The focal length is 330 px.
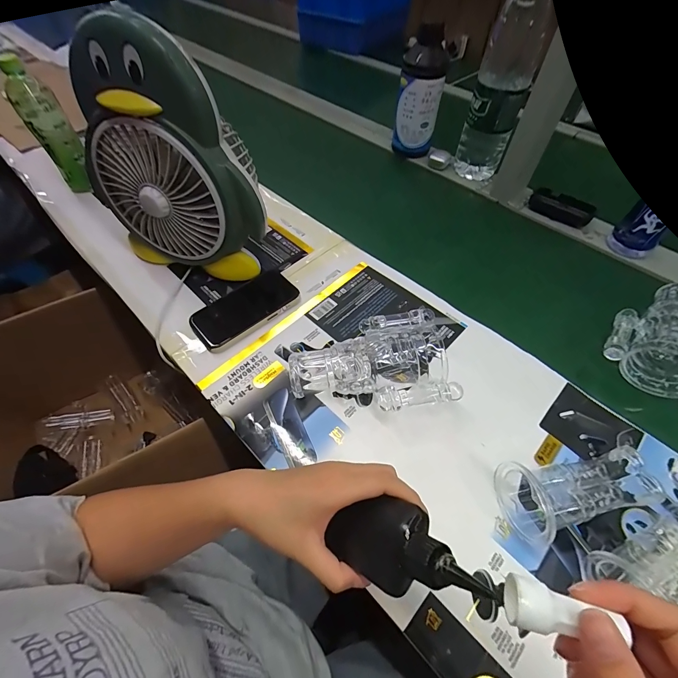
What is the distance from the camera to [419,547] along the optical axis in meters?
0.20

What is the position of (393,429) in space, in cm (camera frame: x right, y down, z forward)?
(6.4, 10.6, 39.1)

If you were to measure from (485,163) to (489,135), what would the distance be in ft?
0.16

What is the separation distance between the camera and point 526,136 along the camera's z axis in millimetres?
538

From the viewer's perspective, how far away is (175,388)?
84.3 centimetres

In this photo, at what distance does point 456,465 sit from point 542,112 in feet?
1.77

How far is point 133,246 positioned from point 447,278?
88.0 centimetres

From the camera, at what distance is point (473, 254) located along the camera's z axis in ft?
3.02

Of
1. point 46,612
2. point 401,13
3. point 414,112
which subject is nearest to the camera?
point 46,612

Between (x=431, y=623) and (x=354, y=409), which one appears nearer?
(x=431, y=623)

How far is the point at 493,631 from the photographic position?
0.29m

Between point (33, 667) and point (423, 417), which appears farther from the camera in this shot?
point (423, 417)

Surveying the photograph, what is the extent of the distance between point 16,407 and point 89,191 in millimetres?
643

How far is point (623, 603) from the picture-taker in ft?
0.51

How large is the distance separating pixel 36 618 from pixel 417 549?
0.763ft

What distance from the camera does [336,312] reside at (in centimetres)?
49.0

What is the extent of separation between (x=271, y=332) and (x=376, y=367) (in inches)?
6.89

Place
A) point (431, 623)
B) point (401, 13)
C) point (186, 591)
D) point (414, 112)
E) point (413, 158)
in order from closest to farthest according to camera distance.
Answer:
point (431, 623) < point (186, 591) < point (414, 112) < point (413, 158) < point (401, 13)

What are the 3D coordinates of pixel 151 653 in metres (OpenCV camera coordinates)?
(-0.122, 0.205, 0.217)

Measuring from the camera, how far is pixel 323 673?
37.1 cm

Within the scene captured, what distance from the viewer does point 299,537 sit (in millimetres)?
241

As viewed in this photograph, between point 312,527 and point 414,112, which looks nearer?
point 312,527

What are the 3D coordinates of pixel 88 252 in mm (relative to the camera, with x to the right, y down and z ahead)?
(-432, -149, 574)
